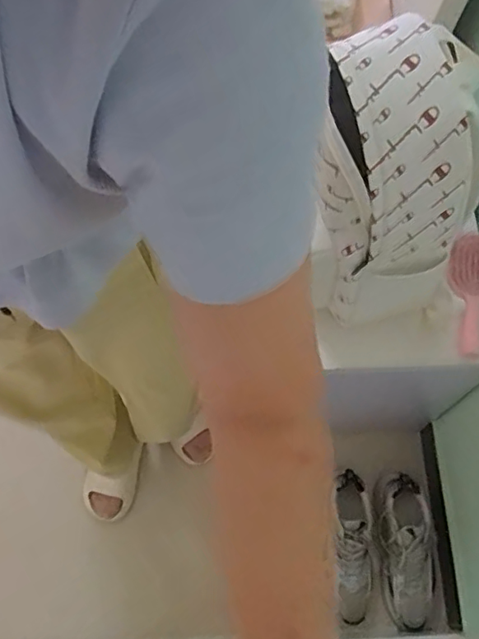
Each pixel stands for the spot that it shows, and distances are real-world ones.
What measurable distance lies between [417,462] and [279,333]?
106.2 centimetres

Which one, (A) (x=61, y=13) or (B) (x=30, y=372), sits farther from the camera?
(B) (x=30, y=372)

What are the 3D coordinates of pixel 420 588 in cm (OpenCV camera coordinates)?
(36.2, 53.6, 106.9)

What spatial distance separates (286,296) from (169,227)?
9.3 centimetres

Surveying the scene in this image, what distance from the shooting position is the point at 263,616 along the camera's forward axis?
1.016 ft

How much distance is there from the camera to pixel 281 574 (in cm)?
31.1

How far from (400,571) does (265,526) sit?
882 mm

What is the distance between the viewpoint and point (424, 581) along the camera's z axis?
1072 millimetres

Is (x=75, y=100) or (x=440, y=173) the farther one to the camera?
(x=440, y=173)

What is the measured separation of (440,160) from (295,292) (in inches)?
15.66

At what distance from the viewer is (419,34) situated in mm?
613

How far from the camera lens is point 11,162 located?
24.2 centimetres

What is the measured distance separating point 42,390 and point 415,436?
32.92 inches

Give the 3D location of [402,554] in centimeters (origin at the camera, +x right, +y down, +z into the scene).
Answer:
(32.1, 46.2, 106.0)

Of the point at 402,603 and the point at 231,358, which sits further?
the point at 402,603

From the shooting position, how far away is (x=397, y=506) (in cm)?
109.3

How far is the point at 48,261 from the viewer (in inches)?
18.07

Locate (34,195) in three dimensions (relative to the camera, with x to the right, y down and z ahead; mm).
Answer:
(-94, -56, 265)

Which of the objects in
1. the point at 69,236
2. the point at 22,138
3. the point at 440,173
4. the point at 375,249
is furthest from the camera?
the point at 375,249

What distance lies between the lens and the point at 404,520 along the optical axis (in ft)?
3.528

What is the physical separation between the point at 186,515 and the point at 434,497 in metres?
0.564

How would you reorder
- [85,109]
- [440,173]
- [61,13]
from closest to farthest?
[61,13] → [85,109] → [440,173]

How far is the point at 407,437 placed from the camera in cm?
127.2
